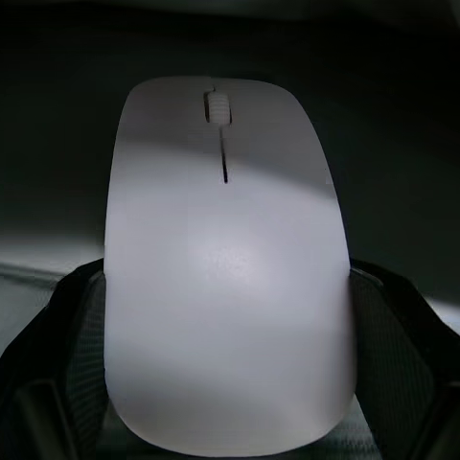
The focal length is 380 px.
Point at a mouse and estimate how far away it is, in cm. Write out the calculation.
Position in the image: (231, 349)
Opposite edges: (104, 266), (349, 266)
Size in the image = 349 − 104 = 245 px
Real size ≈ 5.5 cm
Distance = focal length × real size / size in the image = 380 × 5.5 / 245 = 8.5 cm
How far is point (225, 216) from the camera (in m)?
0.09
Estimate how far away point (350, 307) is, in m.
0.08
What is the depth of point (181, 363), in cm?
7.7
